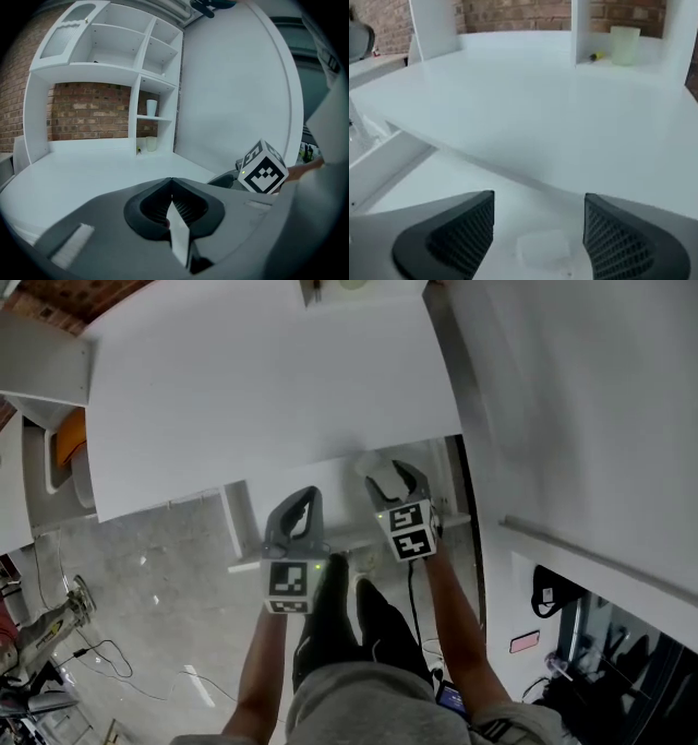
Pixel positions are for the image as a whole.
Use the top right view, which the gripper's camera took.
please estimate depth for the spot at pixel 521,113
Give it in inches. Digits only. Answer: 11.1
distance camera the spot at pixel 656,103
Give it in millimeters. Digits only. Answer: 269
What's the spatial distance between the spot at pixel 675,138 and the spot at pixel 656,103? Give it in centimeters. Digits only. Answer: 10.6
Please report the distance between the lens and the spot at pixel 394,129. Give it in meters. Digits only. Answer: 0.368
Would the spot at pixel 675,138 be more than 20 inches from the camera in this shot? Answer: no
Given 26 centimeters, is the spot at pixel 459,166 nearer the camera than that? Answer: no
